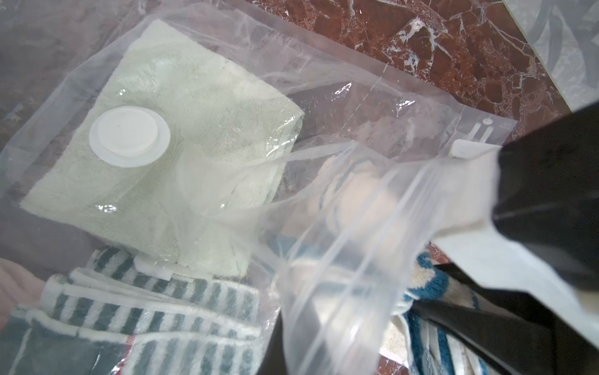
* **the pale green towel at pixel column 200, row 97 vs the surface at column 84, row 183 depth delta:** 3.6 centimetres.
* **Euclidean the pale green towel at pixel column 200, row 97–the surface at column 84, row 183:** 11.1 centimetres.
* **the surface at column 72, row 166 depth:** 16.1 centimetres.
